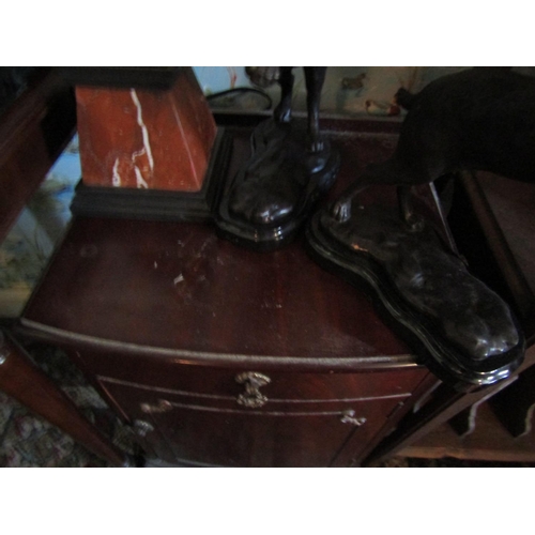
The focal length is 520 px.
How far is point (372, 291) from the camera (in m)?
0.52
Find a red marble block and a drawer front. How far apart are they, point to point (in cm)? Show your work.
Red marble block: at (146, 136), depth ≈ 55.4 cm
Drawer front: at (232, 383), depth ≈ 54.8 cm
Offset across the image ≈ 27.9 cm
Depth offset = 55.4 - 54.8 = 0.6 cm
Total distance = √(offset across the image² + depth offset²) = √(27.9² + 0.6²) = 27.9 cm
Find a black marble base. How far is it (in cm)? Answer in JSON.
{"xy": [423, 294], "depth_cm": 49.2}
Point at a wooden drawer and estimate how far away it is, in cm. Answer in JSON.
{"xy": [250, 409], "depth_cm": 60.8}
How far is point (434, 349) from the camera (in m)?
0.48
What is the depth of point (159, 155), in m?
0.57
